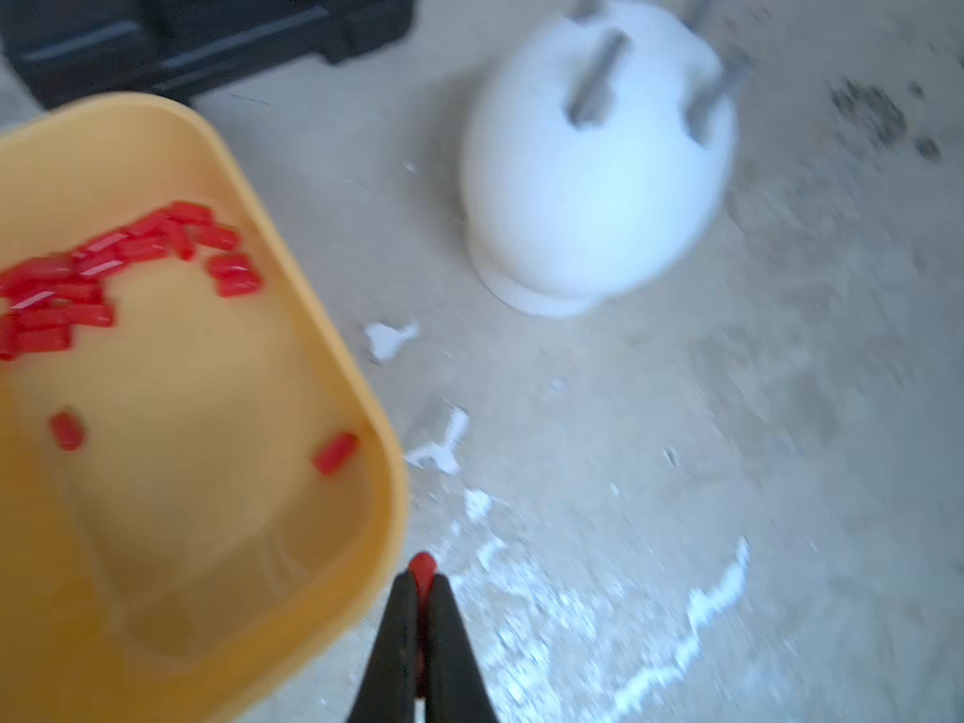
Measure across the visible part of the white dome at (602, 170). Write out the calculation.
True size ≈ 10.6 cm
Endpoints: (498, 66), (683, 252)
Size in the image = √((683 - 498)² + (252 - 66)²) = 262 px
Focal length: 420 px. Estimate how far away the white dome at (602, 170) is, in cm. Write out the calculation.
Distance from the camera = focal length · true size / size in the image = 420 · 10.6 / 262 = 17.0 cm
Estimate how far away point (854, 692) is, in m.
0.21
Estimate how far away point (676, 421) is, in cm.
23.7
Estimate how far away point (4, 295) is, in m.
0.22
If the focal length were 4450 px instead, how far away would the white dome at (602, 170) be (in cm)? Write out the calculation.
Distance from the camera = focal length · true size / size in the image = 4450 · 10.6 / 262 = 180.0 cm
